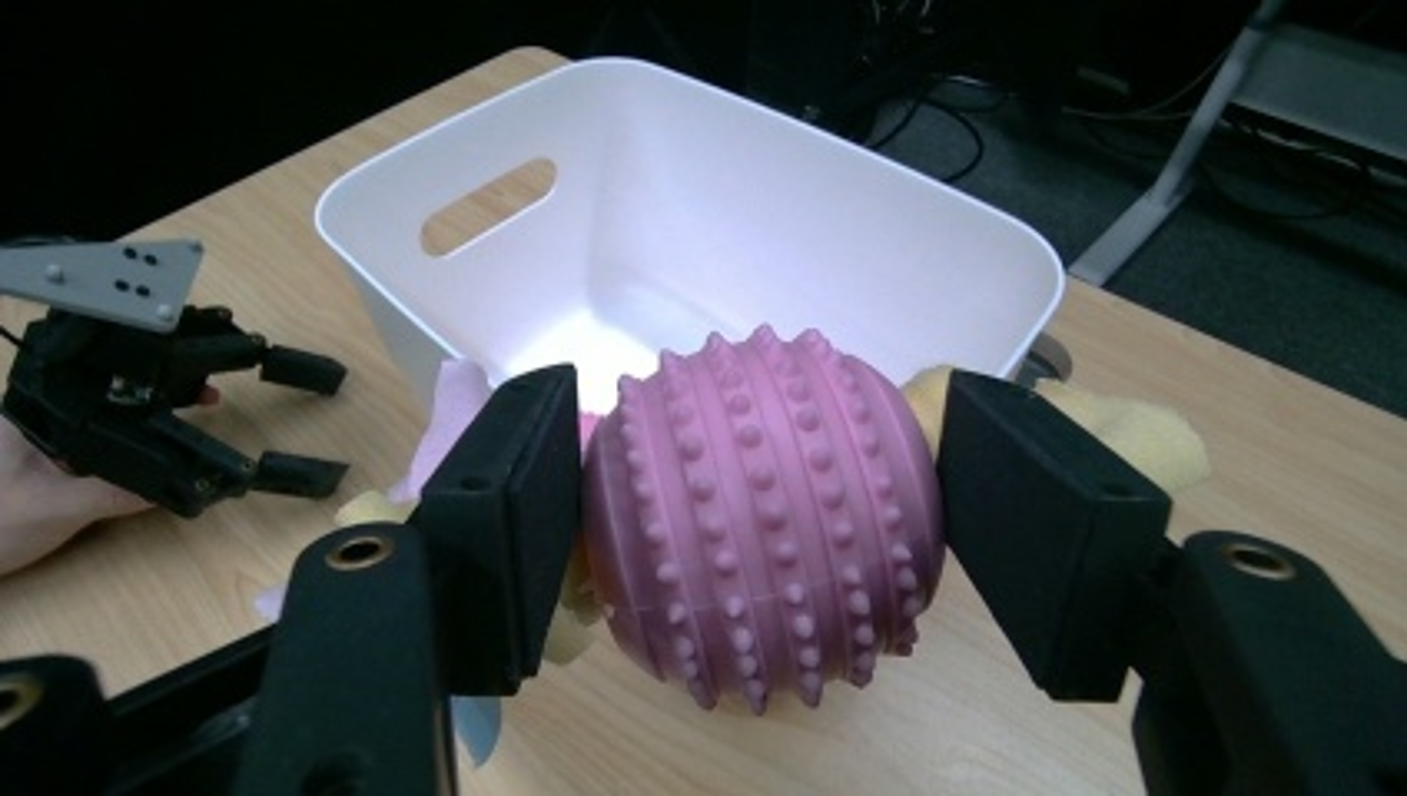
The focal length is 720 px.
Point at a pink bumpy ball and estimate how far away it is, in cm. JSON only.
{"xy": [764, 512], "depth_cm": 9.0}
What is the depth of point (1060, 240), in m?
1.514
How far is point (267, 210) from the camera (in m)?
0.529
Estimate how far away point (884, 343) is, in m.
0.352
